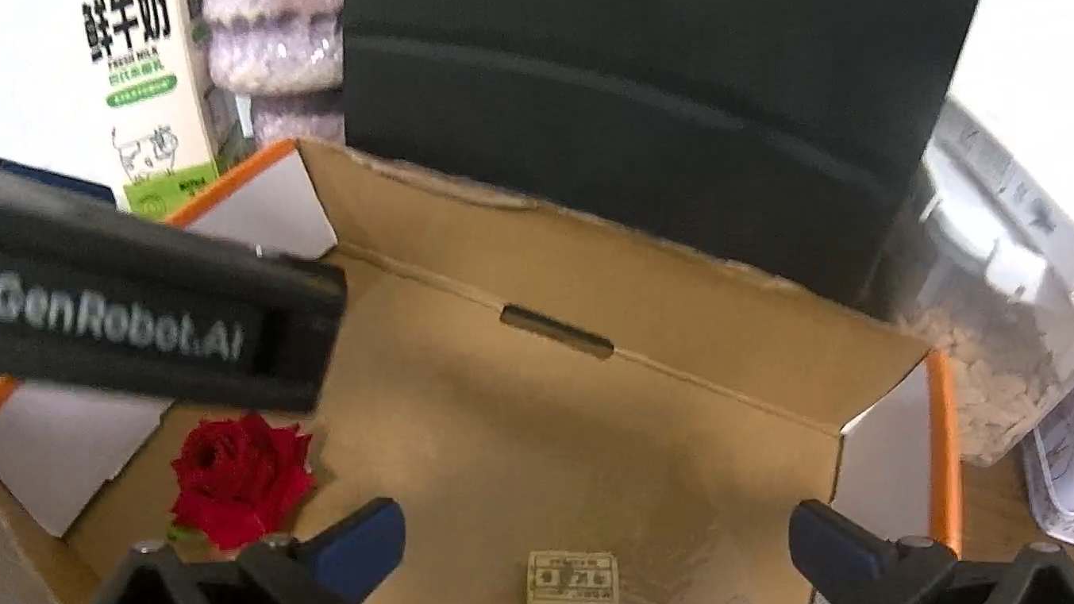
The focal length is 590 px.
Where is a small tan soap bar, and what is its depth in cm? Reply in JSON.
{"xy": [563, 582], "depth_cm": 19.1}
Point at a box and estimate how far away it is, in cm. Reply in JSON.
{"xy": [541, 375], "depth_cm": 26.9}
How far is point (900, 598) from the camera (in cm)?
6.9
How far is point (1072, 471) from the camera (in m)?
0.216
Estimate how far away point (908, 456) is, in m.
0.194
